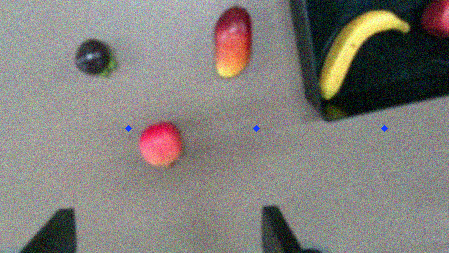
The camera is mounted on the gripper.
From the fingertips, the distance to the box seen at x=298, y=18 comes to 17.3 inches.
